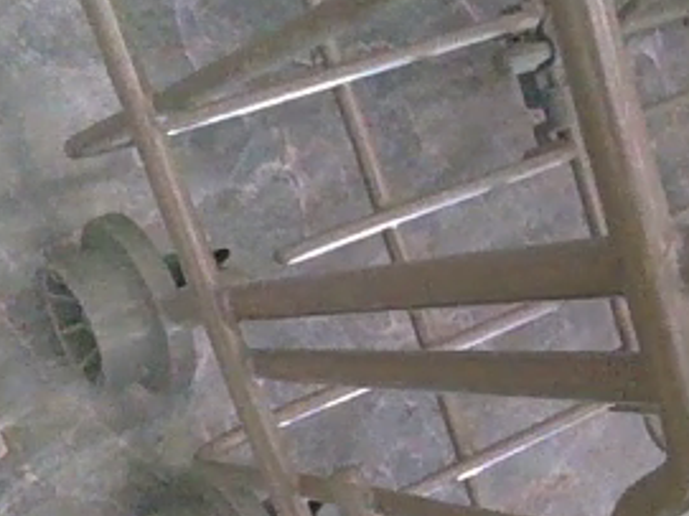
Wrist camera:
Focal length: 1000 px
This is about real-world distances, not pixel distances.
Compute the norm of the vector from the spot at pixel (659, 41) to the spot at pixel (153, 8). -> About 6.4 inches apart.
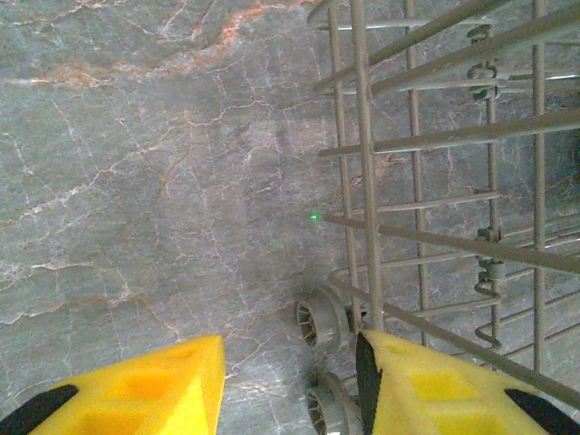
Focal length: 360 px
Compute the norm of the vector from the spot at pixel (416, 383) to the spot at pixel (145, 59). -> About 6.7 inches apart.
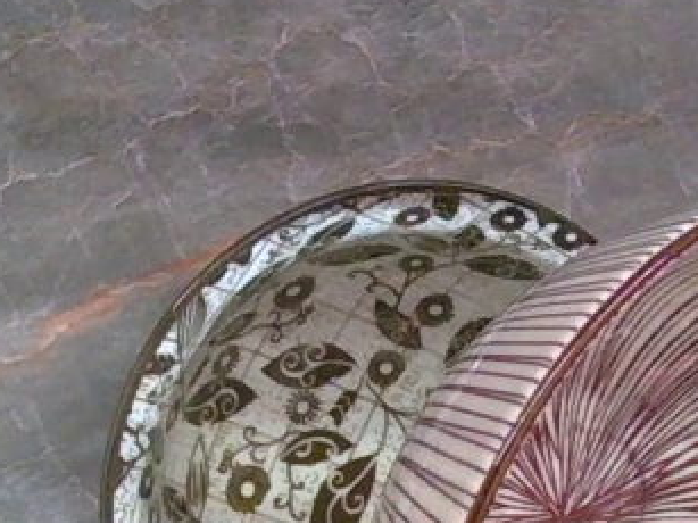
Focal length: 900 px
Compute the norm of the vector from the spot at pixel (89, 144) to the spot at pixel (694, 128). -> About 6.1 inches apart.
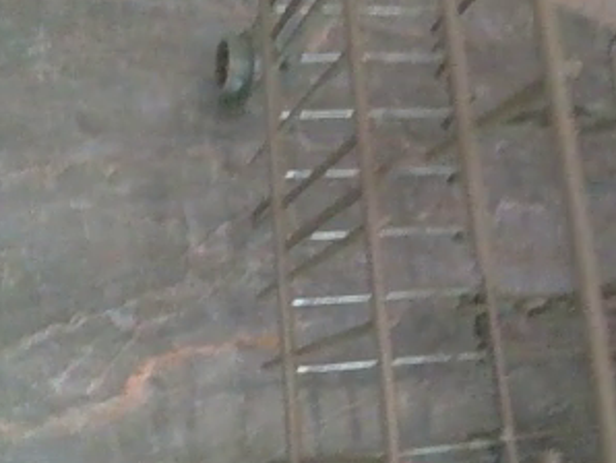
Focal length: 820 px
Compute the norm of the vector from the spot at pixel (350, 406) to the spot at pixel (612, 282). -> About 7.3 inches apart.
